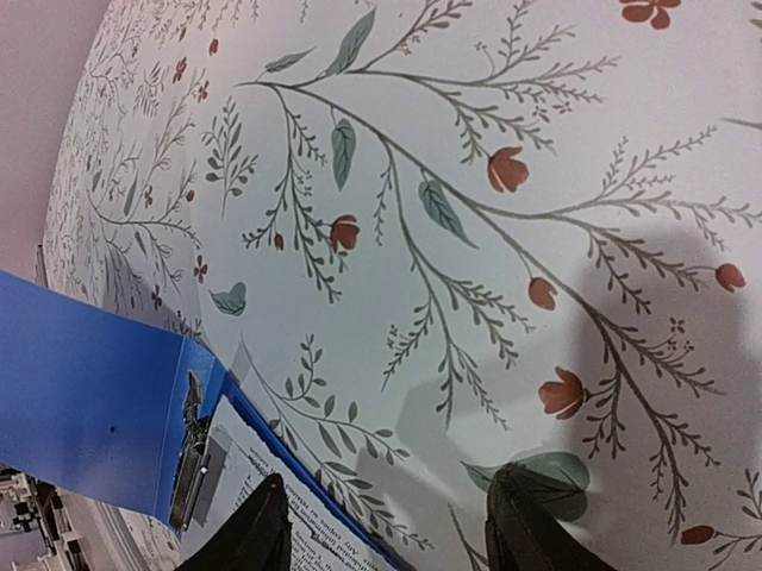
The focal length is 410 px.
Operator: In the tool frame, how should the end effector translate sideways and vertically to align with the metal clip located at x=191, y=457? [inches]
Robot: The gripper should go 3.6 in left and 2.3 in down.
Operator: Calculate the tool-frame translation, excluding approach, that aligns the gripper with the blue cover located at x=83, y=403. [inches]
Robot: It's 6.3 in left and 1.7 in down.
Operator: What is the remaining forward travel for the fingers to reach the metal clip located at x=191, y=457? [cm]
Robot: Estimated 5.4 cm.
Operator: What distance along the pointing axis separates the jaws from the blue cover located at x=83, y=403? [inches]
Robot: Approximately 2.6 in.
